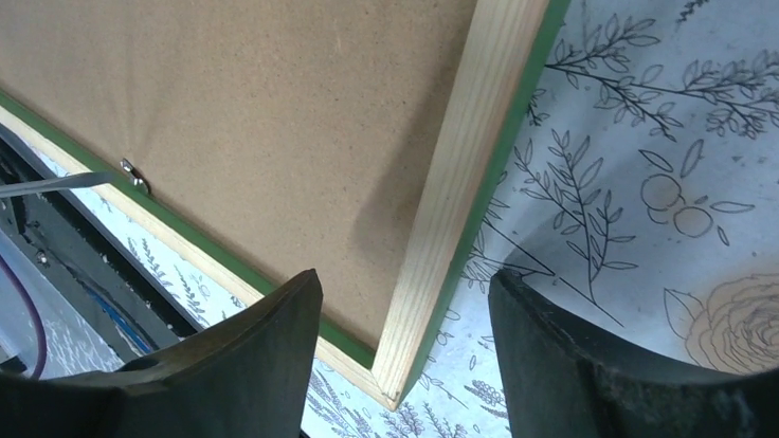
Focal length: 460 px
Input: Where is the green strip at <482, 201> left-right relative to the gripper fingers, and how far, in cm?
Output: Right: 2.3 centimeters
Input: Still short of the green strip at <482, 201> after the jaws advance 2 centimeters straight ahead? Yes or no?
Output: No
